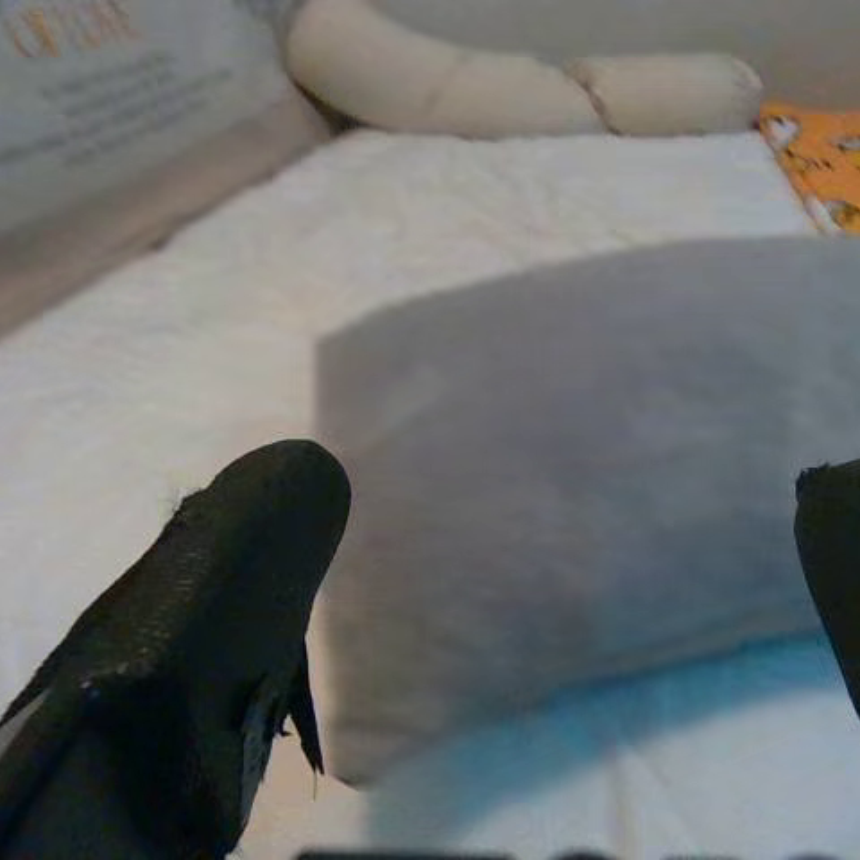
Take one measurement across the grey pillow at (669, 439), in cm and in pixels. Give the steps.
True span: about 19.2 cm
Opposite edges: (614, 256), (732, 645)
Span in pixels = sqrt((732 - 614)^2 + (645 - 256)^2) = 407 px
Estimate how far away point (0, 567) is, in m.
0.412
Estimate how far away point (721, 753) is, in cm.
32.1
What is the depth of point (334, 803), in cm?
31.1
